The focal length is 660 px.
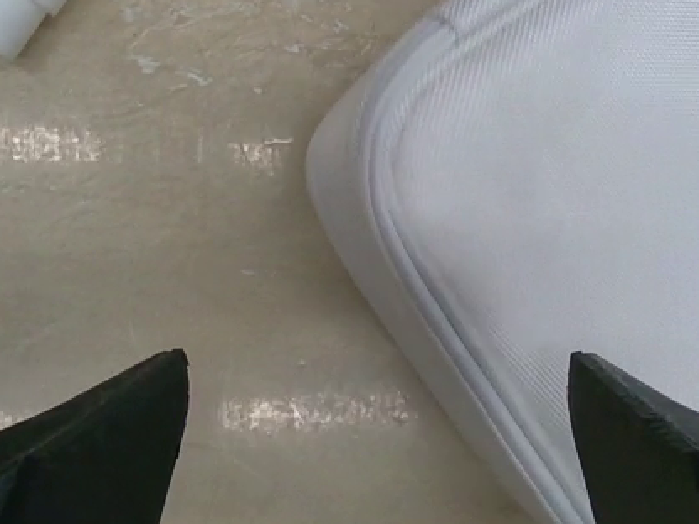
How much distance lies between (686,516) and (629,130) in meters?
0.141

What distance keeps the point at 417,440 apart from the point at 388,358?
3.8 cm

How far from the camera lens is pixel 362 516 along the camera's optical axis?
0.270 metres

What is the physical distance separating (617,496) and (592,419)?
1.9 centimetres

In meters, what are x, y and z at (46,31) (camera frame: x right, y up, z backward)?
(-0.105, 0.080, -0.235)

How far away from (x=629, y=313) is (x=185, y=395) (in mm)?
134

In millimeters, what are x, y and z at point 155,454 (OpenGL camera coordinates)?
(-37, -37, -132)

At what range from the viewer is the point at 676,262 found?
203 mm

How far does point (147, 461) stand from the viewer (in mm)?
128

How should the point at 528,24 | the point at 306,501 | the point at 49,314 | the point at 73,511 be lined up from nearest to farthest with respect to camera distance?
the point at 73,511
the point at 528,24
the point at 49,314
the point at 306,501

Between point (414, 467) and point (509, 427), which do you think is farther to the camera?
point (414, 467)

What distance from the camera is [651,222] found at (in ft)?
0.656

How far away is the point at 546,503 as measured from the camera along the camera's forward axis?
19.2 centimetres

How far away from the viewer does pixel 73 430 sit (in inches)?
3.96

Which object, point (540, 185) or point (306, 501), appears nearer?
point (540, 185)

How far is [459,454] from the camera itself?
0.278 metres

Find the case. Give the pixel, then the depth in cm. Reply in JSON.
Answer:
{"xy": [671, 133], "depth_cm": 19.9}

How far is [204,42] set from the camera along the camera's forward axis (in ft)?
0.809
